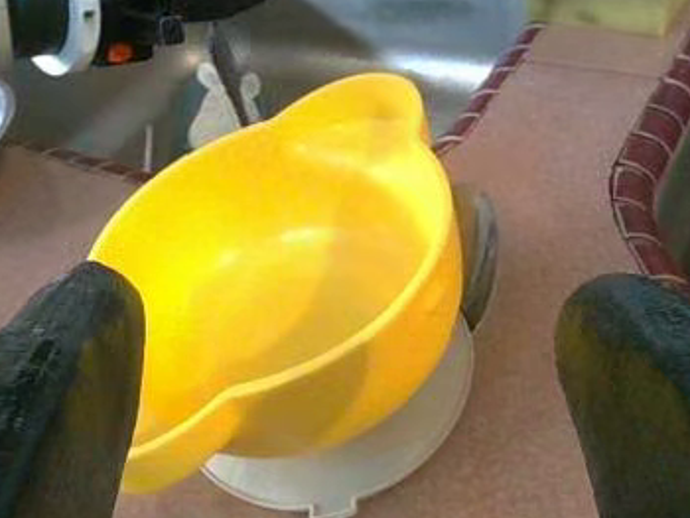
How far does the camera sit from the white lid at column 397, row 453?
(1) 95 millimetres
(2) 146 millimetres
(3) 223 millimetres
3

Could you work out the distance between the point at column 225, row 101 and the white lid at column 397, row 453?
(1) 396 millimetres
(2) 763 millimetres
1

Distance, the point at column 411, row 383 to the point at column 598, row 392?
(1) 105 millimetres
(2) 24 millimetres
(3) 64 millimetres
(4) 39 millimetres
1

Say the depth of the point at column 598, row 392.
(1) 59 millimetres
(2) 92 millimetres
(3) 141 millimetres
2

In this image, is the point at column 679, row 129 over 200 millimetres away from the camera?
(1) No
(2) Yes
2

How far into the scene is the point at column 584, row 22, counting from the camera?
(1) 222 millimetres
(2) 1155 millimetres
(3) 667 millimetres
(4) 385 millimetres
4

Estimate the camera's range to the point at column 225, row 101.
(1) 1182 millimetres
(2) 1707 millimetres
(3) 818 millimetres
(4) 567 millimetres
4

